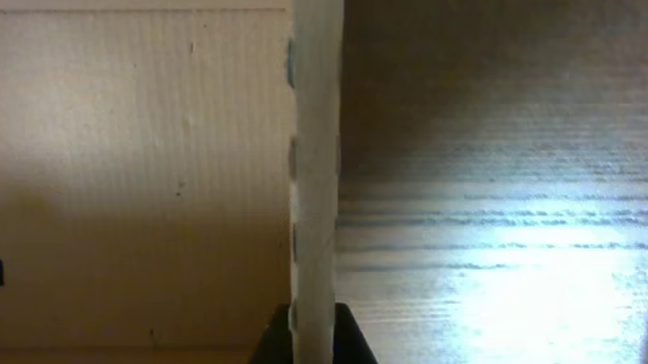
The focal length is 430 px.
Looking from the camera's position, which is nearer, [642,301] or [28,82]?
[28,82]

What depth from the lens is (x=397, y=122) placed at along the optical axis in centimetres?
14.8

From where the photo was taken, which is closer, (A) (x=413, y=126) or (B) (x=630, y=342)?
(A) (x=413, y=126)

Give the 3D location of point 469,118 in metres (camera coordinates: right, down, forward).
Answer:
(0.051, -0.022, 0.149)

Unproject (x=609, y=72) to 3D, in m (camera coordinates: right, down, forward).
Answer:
(0.097, -0.037, 0.145)

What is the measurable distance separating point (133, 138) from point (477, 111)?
0.121 m

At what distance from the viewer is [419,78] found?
14.3 centimetres

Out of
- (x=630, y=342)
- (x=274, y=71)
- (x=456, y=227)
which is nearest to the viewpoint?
(x=274, y=71)

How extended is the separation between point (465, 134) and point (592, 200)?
57 millimetres

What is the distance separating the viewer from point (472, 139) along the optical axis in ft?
0.496

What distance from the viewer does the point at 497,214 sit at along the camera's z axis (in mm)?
161

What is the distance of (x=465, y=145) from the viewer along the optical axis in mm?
152

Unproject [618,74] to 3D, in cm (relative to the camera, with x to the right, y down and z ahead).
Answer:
(10.0, -3.7, 14.5)

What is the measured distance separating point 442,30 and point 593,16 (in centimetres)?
5.0

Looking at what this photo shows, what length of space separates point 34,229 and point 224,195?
0.074 meters

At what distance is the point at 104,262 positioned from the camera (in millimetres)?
164

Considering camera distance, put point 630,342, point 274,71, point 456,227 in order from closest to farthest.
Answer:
point 274,71 < point 456,227 < point 630,342

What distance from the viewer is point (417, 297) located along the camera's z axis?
172 millimetres

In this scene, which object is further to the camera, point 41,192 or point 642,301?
point 642,301

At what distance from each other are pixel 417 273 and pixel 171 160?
10.2cm

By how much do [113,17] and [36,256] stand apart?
0.097 meters

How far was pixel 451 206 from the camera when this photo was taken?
0.159 metres

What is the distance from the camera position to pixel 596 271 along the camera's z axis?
0.171 metres
